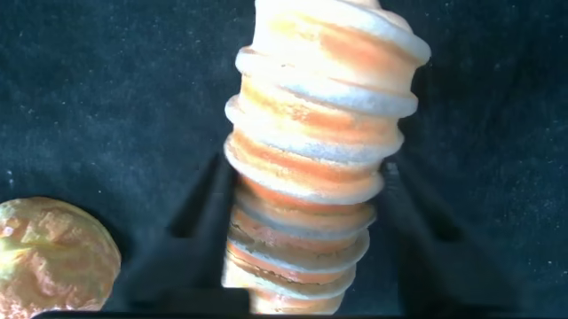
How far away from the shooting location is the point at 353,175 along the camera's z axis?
0.322 feet

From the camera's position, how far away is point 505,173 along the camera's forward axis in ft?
0.405

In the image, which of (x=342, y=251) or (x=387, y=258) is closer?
(x=342, y=251)

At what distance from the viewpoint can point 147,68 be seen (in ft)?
0.367

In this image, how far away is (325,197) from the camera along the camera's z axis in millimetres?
98

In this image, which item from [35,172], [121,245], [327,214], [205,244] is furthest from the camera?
[121,245]

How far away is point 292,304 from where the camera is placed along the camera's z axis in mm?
123

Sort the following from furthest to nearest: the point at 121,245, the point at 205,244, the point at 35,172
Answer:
the point at 121,245, the point at 35,172, the point at 205,244

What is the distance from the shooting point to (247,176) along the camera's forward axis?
10.3 centimetres

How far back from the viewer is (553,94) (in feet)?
0.350

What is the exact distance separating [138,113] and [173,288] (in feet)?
0.264

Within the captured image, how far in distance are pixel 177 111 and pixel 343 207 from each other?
0.078 m

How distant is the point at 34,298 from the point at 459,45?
19.9 centimetres

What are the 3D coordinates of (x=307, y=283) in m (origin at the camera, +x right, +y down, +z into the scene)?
(0.010, 0.050, 0.118)

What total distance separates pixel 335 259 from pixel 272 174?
46 millimetres

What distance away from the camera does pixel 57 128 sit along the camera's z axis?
0.128m

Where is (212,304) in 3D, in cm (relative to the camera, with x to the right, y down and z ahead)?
(-1.6, 3.2, 6.5)

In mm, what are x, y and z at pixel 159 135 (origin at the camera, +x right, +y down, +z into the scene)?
(-54, -12, 126)

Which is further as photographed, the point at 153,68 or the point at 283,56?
the point at 153,68

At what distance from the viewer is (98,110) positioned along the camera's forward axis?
4.82 inches

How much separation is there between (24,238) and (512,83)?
21.3cm

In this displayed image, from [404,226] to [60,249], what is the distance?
152 mm

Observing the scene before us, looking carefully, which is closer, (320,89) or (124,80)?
(320,89)
